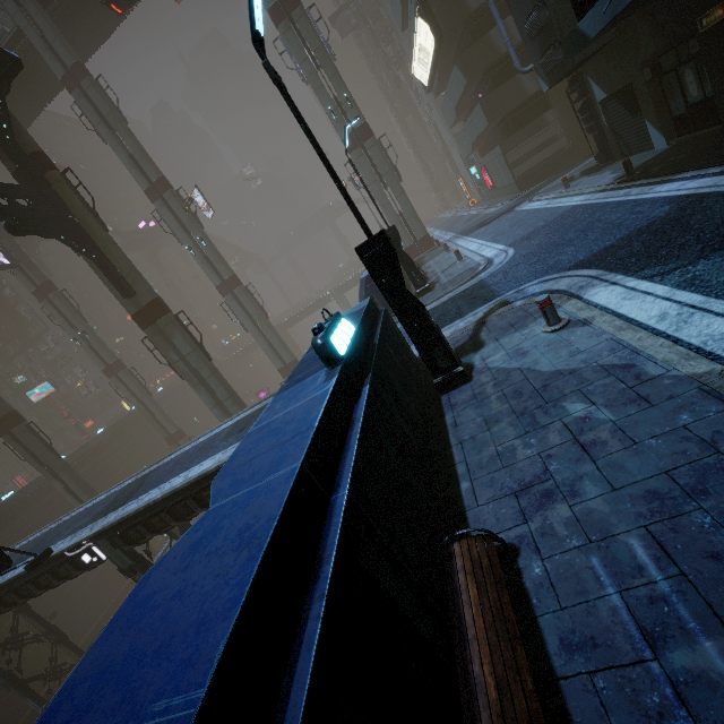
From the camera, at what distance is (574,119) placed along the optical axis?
78.3 ft

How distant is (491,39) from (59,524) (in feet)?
122

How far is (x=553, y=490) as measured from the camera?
142 inches

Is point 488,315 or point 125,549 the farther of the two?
point 125,549

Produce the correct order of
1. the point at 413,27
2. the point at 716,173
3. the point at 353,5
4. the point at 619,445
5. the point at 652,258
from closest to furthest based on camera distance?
the point at 619,445, the point at 652,258, the point at 716,173, the point at 413,27, the point at 353,5

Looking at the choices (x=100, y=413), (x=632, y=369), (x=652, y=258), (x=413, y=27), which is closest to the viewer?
(x=632, y=369)

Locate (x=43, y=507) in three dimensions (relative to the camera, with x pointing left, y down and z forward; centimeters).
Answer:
(3134, 1431, 3562)

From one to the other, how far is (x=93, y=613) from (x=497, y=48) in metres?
57.5

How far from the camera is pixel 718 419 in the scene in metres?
3.27

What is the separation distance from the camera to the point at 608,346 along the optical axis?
5.08 m

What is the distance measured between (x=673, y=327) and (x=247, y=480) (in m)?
5.44

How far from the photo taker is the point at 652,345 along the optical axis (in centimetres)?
455

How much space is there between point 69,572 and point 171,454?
19.3 feet

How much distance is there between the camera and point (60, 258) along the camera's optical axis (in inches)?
2547

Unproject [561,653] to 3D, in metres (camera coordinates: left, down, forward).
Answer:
(-1.37, 2.00, 2.49)

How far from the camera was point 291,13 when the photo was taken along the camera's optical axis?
2408 cm

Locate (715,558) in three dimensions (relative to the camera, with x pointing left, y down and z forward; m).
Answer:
(-2.39, 1.33, 2.45)

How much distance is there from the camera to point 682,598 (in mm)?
2371

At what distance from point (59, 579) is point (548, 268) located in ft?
72.0

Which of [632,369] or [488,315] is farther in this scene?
[488,315]

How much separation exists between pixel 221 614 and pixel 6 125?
1053 inches

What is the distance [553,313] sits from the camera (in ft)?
20.5

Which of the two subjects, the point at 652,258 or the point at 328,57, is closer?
the point at 652,258
